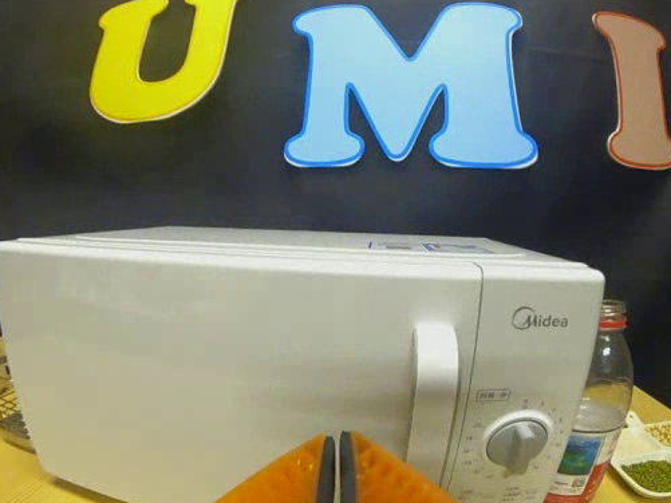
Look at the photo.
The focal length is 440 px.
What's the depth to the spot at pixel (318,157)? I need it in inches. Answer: The depth is 23.2 inches.
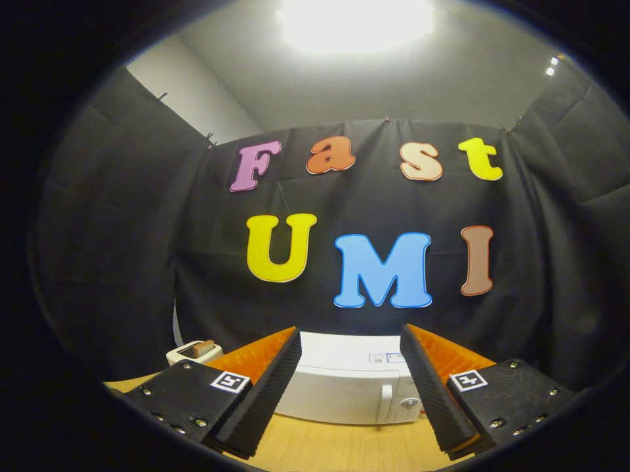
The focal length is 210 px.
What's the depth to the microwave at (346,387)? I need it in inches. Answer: The depth is 13.2 inches.
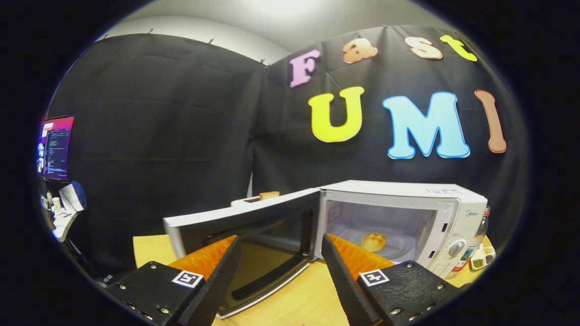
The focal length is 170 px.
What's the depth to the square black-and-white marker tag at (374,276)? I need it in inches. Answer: The depth is 2.4 inches.
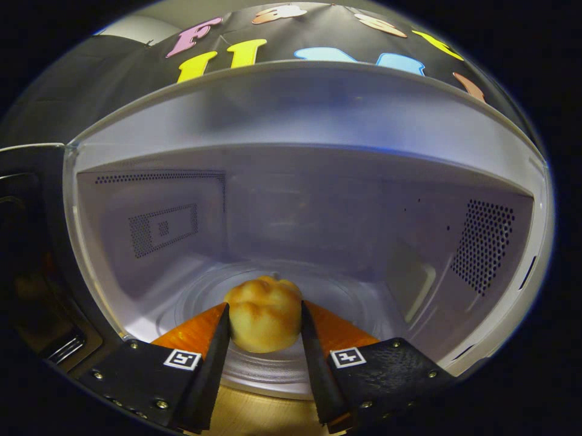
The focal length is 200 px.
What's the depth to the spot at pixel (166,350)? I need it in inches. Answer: The depth is 2.1 inches.
